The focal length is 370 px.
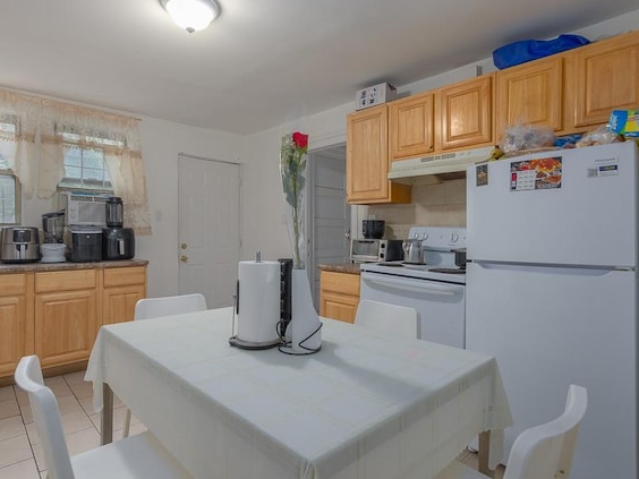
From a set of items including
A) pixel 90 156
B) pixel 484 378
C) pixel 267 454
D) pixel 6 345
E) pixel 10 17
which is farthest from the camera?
pixel 90 156

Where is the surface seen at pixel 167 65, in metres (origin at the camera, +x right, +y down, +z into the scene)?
(-1.12, -1.28, 2.71)

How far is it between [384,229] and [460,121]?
1114 millimetres

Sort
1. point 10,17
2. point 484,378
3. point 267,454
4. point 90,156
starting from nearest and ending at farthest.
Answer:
point 267,454 < point 484,378 < point 10,17 < point 90,156

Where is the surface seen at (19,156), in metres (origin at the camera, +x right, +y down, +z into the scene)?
(-2.53, -0.70, 3.08)

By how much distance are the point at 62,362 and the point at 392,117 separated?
326 centimetres

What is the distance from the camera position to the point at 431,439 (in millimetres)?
853

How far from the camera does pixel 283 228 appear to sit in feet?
14.0

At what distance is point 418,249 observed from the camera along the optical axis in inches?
111

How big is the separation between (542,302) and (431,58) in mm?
1822

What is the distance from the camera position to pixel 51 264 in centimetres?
292

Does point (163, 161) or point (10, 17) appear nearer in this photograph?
point (10, 17)

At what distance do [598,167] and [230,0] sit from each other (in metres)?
1.94

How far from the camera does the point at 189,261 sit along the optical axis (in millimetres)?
4270

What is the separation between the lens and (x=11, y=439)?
2.05 metres

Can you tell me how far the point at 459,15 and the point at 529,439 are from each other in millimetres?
2200

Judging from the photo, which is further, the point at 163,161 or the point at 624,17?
the point at 163,161

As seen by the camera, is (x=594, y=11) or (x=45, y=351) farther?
(x=45, y=351)

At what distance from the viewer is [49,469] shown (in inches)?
32.2

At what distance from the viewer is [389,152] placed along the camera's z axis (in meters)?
2.89

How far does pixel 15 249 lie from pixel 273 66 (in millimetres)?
2501

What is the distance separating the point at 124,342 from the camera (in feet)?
4.04

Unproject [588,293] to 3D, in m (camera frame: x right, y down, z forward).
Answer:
(1.13, 0.23, 1.59)
